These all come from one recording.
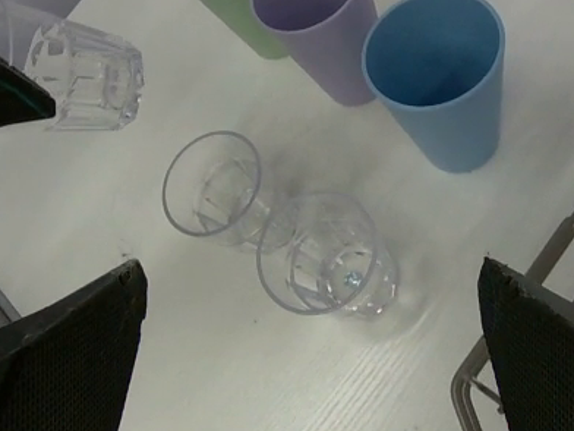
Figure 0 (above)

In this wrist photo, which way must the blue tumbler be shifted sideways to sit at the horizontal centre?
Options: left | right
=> left
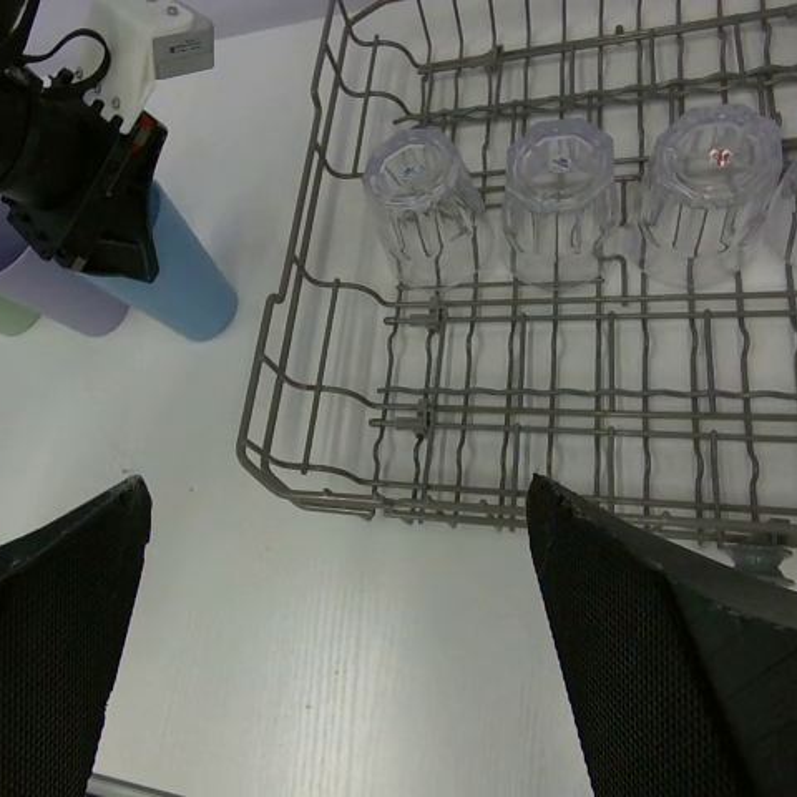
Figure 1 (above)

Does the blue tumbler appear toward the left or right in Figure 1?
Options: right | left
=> left
